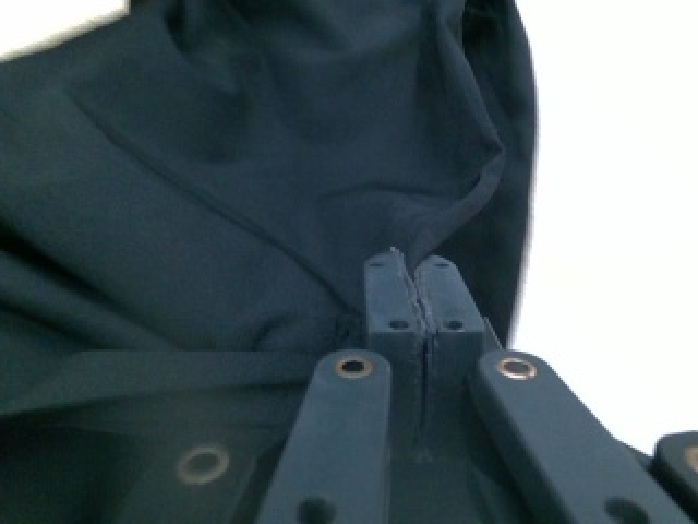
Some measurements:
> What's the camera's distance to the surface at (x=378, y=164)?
About 20.3 cm
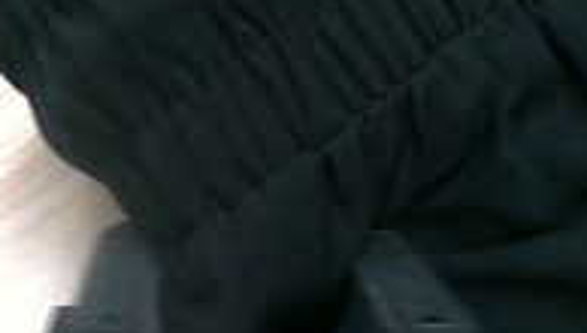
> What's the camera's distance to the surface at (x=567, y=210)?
About 15.3 cm
